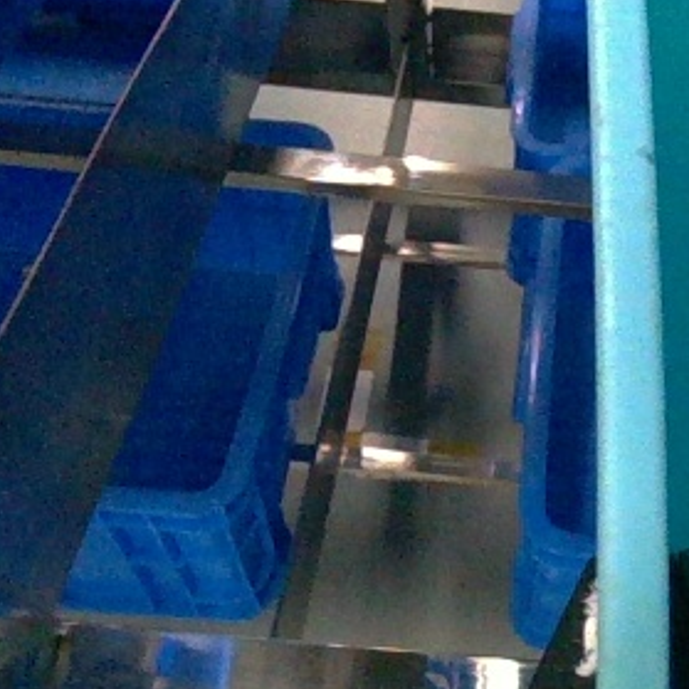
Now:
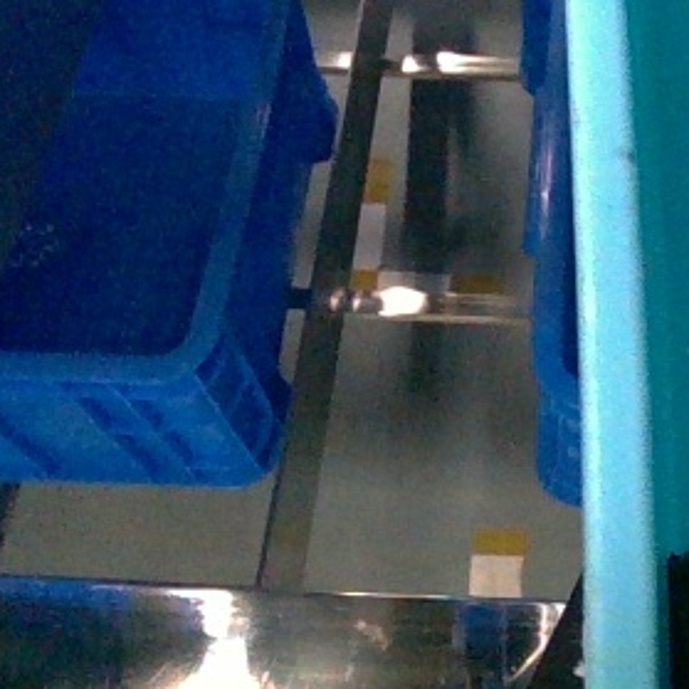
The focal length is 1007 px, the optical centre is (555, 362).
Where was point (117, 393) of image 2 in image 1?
[150, 525]
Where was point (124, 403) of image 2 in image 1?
[153, 534]
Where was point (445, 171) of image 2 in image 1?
[429, 344]
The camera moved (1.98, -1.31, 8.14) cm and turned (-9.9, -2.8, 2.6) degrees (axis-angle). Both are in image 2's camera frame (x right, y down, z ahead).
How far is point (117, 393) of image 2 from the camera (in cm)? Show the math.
Match in image 1: (150, 525)
Lens distortion: small
Without the rotation = (150, 525) rotated by (9.9, 2.8, -2.6) degrees = (215, 365)
Shift in x = 215 - 117 = 98 px
Pixels from centre = 215 - 555 = -340 px
Depth = (focal length × move right - pixels from centre × move ahead) / shift = (1007 × 1.98 - (-340) × 8.14) / 98 = (1993.86 - (-2767.6)) / 98 = 4761.46 / 98 = 48.6 cm
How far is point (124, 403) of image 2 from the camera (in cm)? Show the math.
Match in image 1: (153, 534)
Lens distortion: small
Without the rotation = (153, 534) rotated by (9.9, 2.8, -2.6) degrees = (219, 373)
Shift in x = 219 - 124 = 95 px
Pixels from centre = 219 - 555 = -336 px
Depth = (focal length × move right - pixels from centre × move ahead) / shift = (1007 × 1.98 - (-336) × 8.14) / 95 = (1993.86 - (-2735.04)) / 95 = 4728.9 / 95 = 49.8 cm
